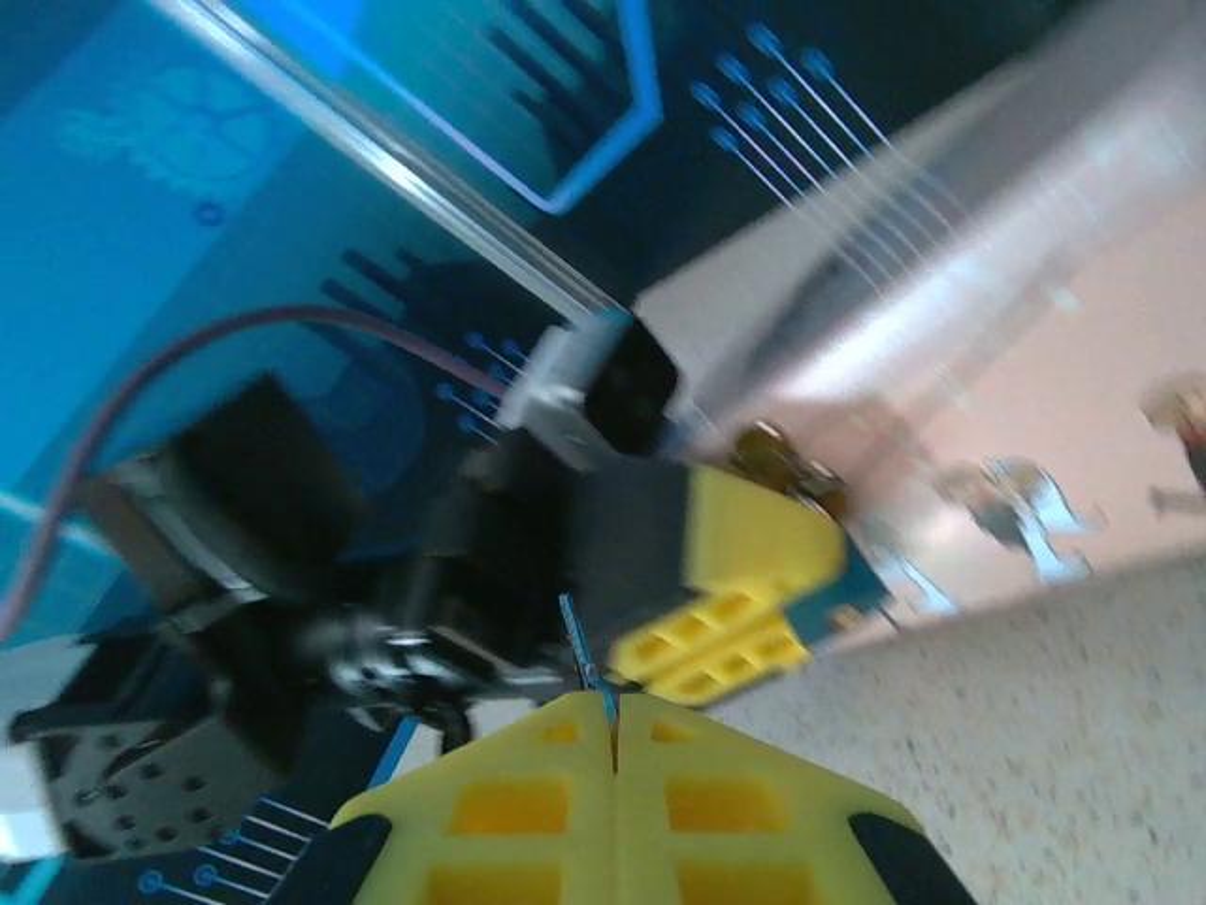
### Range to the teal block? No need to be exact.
0.17 m

